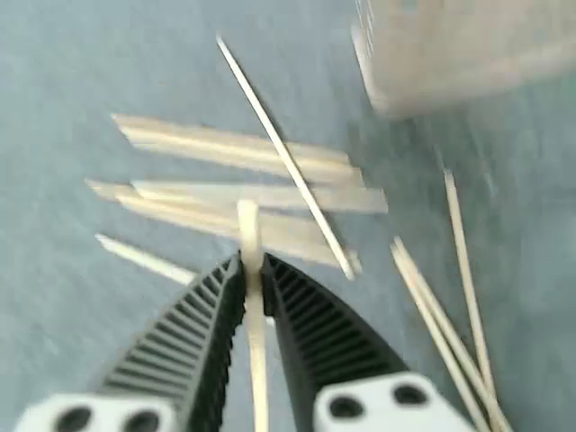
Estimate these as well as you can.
Measured from the camera, point <304, 30> is 285 mm away.
In camera coordinates, point <450, 215> has a depth of 269 mm.
Measured in 3D, the distance from point <414, 184> to point <451, 58> is 87 mm.
